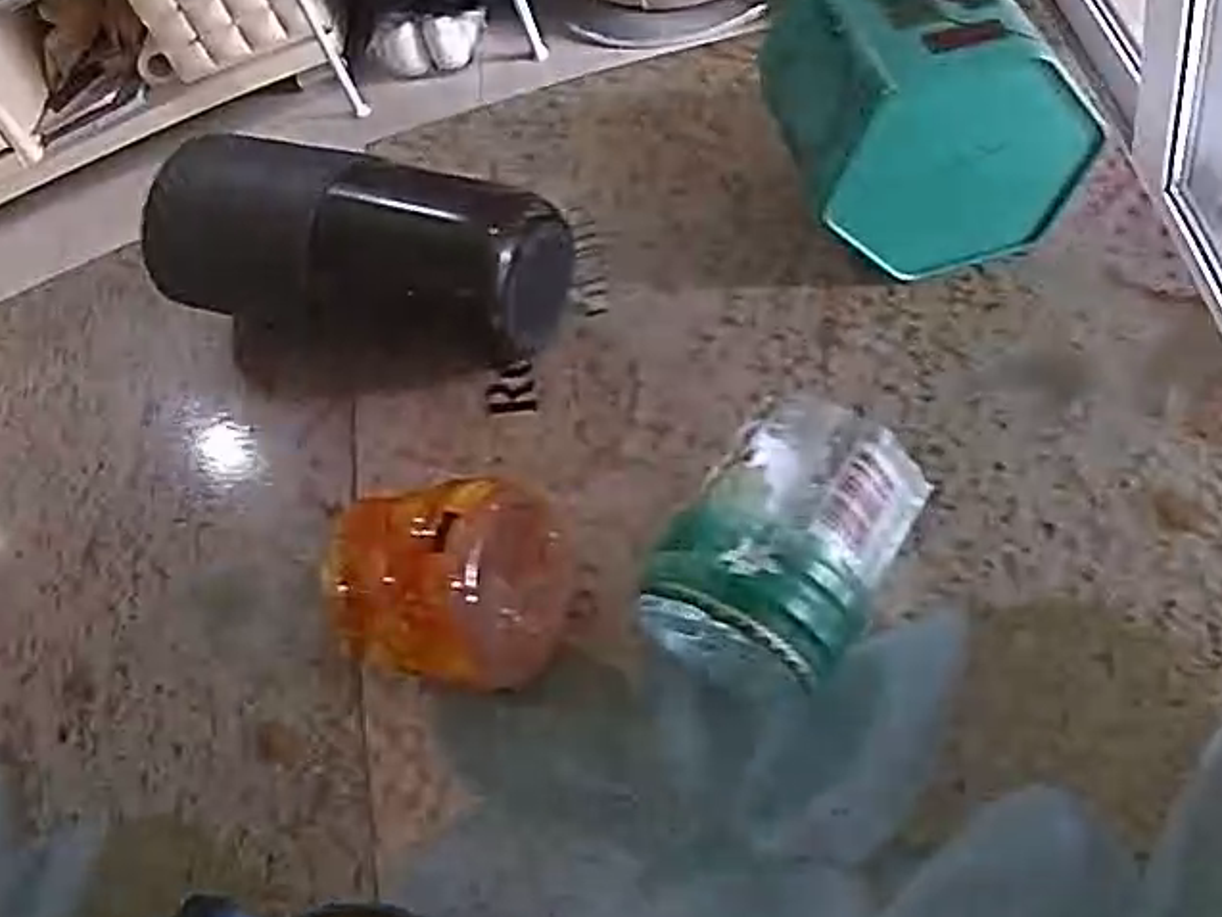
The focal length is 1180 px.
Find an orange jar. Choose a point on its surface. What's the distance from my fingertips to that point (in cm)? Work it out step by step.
Where the fingertips would meet: pixel (784, 886), depth ≈ 12.9 cm
Orange jar: pixel (449, 578), depth ≈ 33.2 cm
Ahead = object depth − fingertip depth = 33.2 − 12.9 = 20.3 cm
Right of the fingertips ≈ -9.5 cm
Down from the fingertips ≈ -3.2 cm
Straight-line distance = √(ahead² + right² + down²) = √(20.3² + (-9.5)² + (-3.2)²) = 22.6 cm
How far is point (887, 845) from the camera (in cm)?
34.5
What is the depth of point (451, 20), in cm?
164.8
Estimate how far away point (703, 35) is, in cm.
163.3
